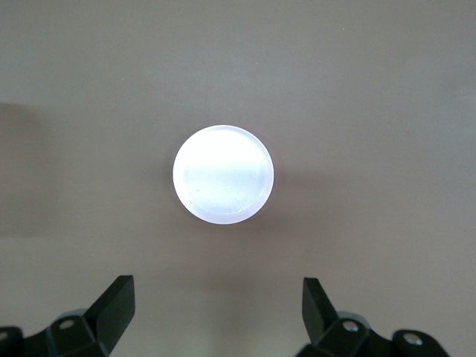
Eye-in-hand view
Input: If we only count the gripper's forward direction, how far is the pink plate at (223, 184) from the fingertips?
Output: 38.8 centimeters.
